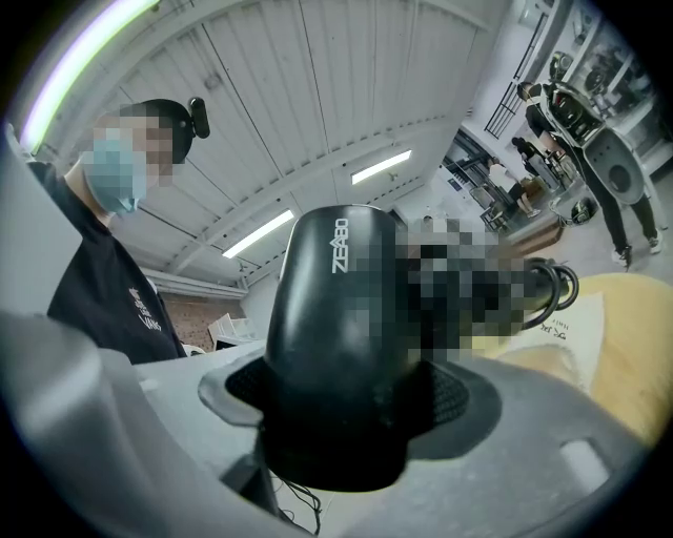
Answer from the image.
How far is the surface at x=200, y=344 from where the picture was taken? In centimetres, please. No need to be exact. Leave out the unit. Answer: 193
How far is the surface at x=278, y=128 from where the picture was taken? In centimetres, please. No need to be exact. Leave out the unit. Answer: 134
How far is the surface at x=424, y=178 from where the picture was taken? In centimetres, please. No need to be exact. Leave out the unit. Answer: 384
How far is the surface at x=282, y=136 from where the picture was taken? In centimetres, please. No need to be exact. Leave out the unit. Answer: 144
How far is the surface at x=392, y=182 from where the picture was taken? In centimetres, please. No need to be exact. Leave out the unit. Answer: 349
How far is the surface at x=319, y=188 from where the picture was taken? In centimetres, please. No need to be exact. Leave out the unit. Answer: 253
